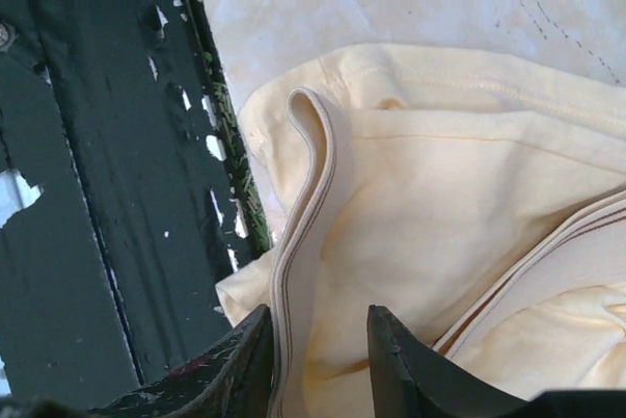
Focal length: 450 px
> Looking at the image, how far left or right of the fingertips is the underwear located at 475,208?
5.6 cm to the right
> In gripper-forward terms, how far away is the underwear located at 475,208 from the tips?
3.8 cm
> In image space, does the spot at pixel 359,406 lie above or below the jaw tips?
below
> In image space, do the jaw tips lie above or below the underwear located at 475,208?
below
